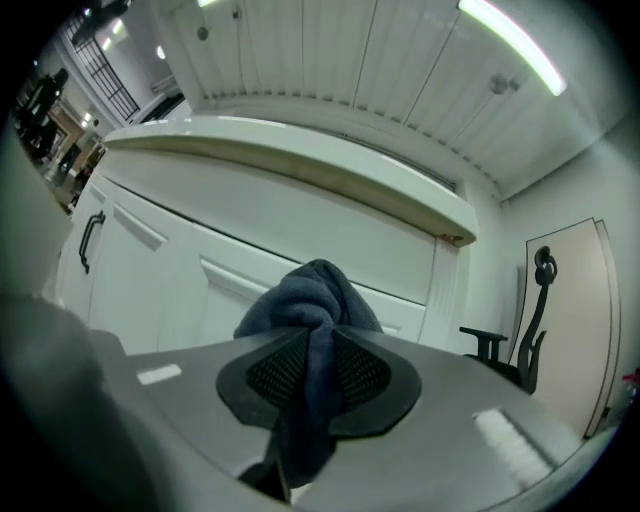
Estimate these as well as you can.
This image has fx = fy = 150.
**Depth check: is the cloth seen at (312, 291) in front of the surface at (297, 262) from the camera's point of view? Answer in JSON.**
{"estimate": true}

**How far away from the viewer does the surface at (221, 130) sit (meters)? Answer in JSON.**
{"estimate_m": 0.126}

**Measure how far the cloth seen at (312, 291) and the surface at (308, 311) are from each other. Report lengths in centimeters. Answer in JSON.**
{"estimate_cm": 1.4}

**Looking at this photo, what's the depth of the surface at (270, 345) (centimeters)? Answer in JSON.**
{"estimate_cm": 6.8}

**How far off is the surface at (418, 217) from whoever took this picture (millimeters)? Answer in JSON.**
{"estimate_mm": 139}

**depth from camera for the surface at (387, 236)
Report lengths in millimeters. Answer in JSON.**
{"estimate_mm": 136}

